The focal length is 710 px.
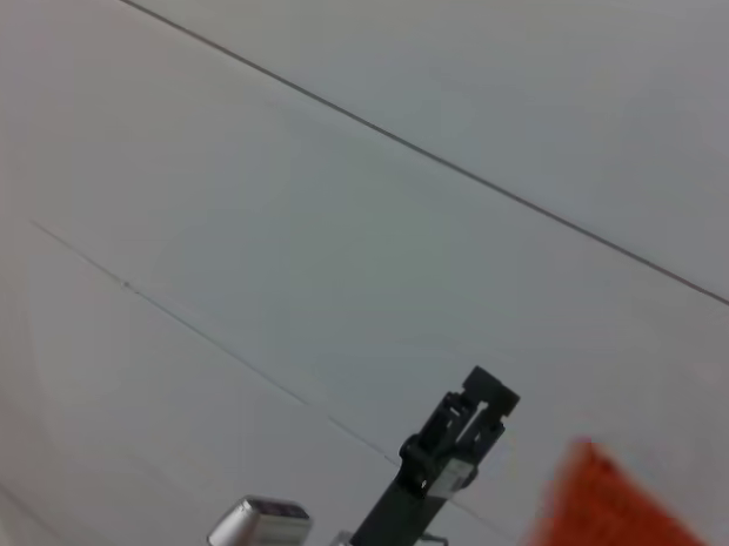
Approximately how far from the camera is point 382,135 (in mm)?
602

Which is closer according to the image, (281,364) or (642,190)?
(642,190)

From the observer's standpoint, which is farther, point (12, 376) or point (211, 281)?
point (12, 376)

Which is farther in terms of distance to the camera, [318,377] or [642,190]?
[318,377]

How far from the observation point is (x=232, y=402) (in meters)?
0.856

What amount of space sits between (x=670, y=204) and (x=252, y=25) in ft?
1.233

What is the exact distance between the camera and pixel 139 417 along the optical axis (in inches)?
37.85

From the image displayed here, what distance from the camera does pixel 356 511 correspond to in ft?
2.704

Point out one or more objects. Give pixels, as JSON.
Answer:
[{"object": "orange basket", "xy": [614, 509]}]

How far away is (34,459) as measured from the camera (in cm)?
115.6

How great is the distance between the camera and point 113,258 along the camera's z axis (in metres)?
0.853

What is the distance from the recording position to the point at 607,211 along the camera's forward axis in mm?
532

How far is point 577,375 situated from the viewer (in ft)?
1.978

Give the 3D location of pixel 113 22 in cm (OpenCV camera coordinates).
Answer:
(-24.6, -24.6, 70.8)

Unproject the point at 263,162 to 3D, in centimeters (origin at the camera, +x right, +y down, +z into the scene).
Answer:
(-9.6, -10.6, 68.3)

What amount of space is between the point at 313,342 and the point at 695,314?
14.56 inches

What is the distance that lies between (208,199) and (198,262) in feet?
0.269

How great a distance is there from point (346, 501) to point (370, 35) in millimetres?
523
